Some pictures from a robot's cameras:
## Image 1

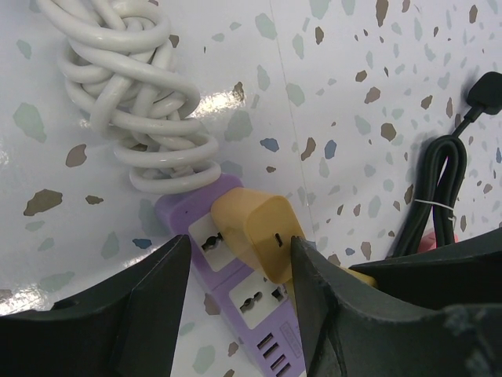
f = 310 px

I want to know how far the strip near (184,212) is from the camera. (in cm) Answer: Around 16.5 centimetres.
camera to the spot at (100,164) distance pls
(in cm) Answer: Around 17.1 centimetres.
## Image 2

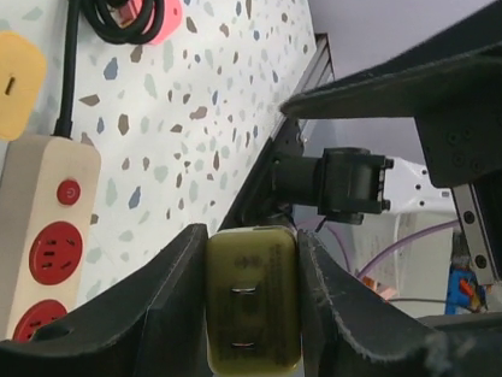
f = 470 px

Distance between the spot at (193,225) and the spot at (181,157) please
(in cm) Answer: Around 30.3 centimetres.
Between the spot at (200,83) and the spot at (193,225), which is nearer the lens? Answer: The spot at (193,225).
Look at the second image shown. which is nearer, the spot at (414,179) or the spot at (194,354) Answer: The spot at (194,354).
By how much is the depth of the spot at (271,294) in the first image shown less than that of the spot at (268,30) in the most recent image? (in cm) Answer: 38.1 centimetres.
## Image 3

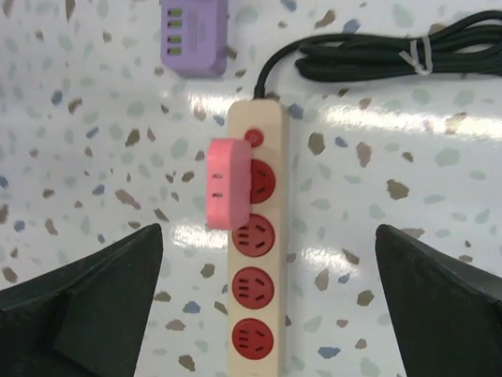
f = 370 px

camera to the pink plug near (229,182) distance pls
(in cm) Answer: Around 24.6 centimetres.
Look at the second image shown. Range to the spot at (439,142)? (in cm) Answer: Around 21.1 centimetres.
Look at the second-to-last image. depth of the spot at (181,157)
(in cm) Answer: Around 43.7 centimetres.
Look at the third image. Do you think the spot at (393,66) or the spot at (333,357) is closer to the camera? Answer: The spot at (393,66).
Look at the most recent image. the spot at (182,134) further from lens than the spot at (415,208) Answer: Yes.
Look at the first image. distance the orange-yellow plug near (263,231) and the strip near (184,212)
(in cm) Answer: Around 4.9 centimetres.
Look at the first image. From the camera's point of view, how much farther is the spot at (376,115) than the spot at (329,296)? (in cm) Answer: Around 19.1 centimetres.
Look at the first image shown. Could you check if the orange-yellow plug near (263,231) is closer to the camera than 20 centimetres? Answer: Yes.
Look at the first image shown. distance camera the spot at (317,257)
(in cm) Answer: Around 11.1 centimetres.
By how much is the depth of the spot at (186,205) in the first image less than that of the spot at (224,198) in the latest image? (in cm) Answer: 8.3 centimetres.
